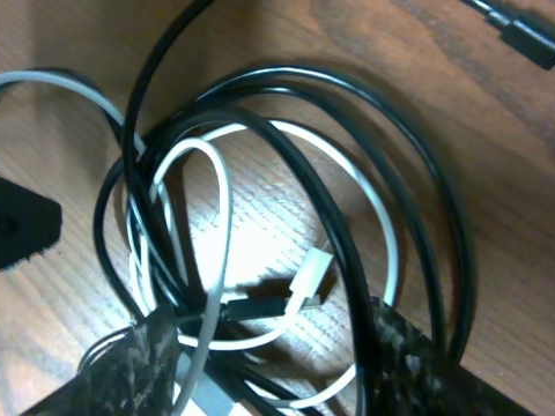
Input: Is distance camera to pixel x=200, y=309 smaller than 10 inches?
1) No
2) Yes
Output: 2
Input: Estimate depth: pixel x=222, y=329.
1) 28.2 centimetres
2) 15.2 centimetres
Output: 2
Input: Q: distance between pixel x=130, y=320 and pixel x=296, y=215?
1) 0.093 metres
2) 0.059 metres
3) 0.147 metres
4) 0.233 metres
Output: 1
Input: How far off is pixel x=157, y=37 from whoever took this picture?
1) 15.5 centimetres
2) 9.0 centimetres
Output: 1
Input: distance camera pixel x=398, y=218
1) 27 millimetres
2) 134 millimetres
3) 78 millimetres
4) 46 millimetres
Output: 2
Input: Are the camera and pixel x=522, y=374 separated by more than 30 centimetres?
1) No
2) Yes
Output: 1
